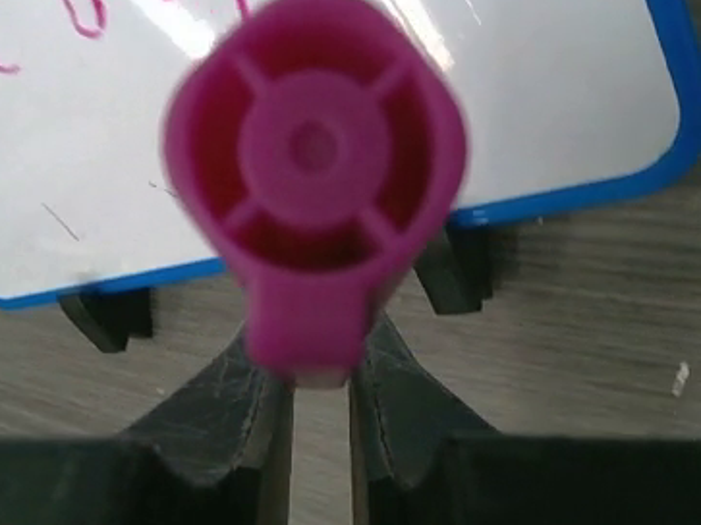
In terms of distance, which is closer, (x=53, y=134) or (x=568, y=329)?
(x=568, y=329)

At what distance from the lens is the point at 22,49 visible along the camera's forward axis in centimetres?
22.3

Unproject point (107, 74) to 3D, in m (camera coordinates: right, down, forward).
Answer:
(-0.070, -0.054, 0.214)

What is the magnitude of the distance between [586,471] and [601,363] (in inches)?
7.11

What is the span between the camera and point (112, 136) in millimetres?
230

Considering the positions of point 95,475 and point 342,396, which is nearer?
point 95,475

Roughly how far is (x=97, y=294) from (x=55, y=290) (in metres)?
0.03

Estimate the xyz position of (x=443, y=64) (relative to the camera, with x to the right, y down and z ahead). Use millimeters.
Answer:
(21, -45, 170)

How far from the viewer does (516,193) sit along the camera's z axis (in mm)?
184

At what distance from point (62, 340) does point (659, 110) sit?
0.27m

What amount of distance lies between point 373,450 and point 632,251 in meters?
0.14

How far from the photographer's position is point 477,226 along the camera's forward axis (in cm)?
19.5

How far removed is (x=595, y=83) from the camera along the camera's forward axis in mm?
158

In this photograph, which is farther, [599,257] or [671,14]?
[599,257]

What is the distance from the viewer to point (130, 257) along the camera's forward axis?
0.869 feet

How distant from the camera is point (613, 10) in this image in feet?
0.48

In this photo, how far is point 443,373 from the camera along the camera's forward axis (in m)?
0.23

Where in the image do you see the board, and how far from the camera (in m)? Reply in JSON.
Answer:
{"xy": [489, 16], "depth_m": 0.158}

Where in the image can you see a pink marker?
(317, 159)
